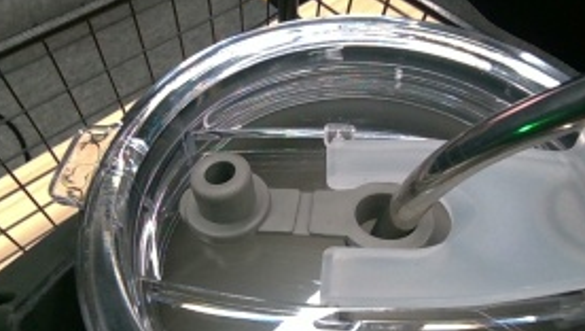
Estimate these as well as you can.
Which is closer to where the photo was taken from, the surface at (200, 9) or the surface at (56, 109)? surface at (56, 109)
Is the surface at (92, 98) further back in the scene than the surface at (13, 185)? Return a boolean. True
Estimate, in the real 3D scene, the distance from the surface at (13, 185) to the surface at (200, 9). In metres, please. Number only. 1.239
